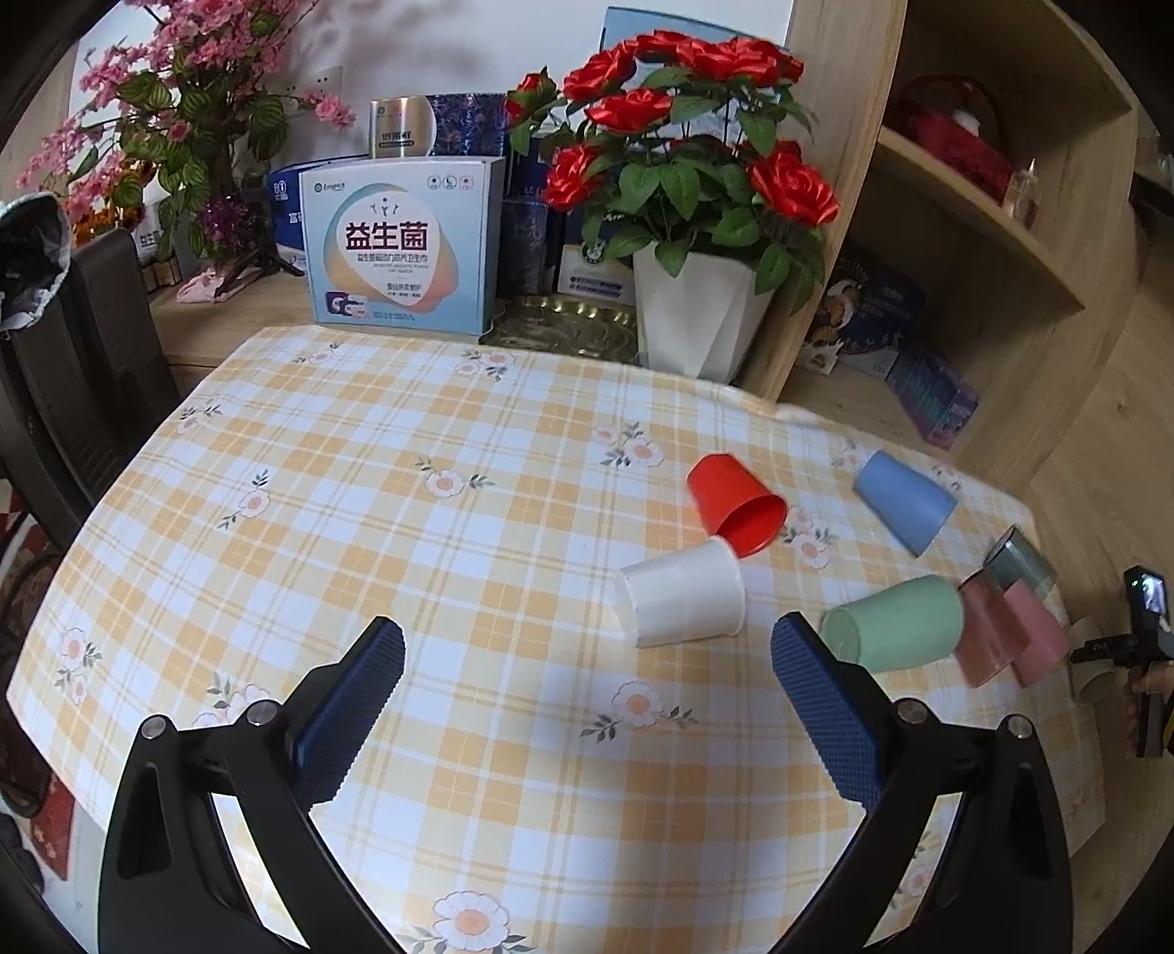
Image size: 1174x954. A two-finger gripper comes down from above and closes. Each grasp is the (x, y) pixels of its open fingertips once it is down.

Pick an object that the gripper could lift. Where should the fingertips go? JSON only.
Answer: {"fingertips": [[632, 556], [729, 649]]}

